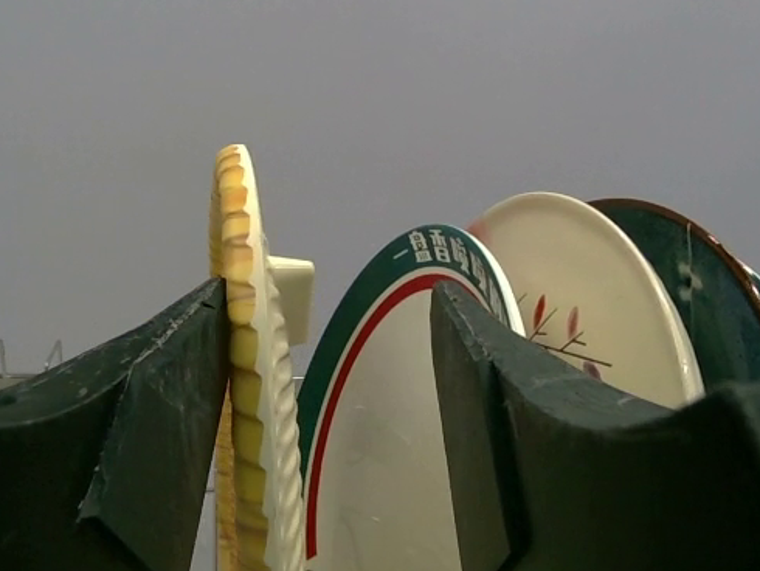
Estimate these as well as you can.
- Which side edge, right or left, would the cream round plate at (x=597, y=297) leave the frame through if it took the longest horizontal path out? Return JSON.
- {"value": "left"}
- Placing a thin print of this photo face down on a lightbox and looking down through the paper, which side would the dark teal round plate at (x=700, y=297) appear on: left or right? Return JSON.
- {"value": "left"}
